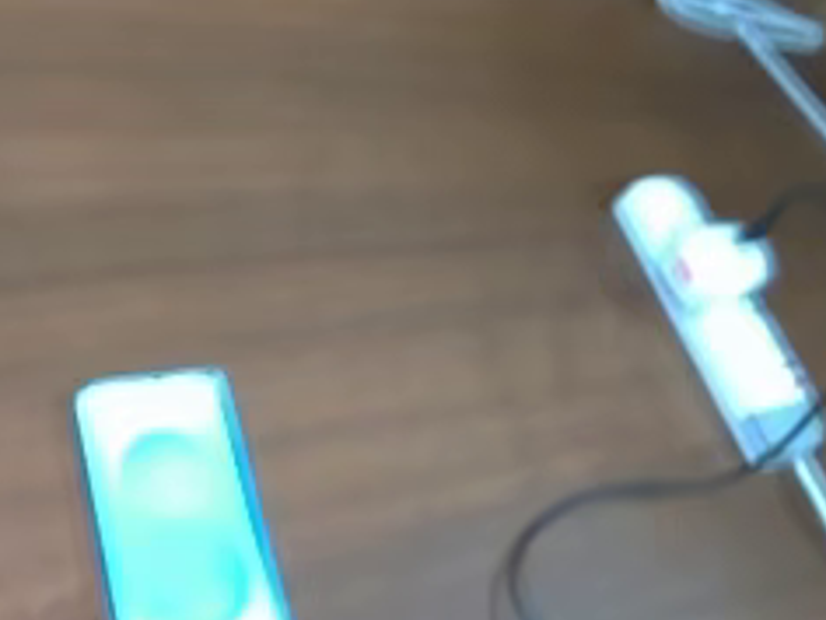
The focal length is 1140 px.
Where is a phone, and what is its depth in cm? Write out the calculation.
Pixel: (187, 558)
Edges: (98, 559), (261, 518)
Size in the image = sqrt((261 - 98)^2 + (559 - 518)^2) = 168 px
Real size: about 7.2 cm
Depth = focal length * real size / size in the image = 1140 * 7.2 / 168 = 48.9 cm
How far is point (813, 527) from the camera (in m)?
0.694
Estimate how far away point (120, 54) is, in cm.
65.0
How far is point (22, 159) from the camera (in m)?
0.574
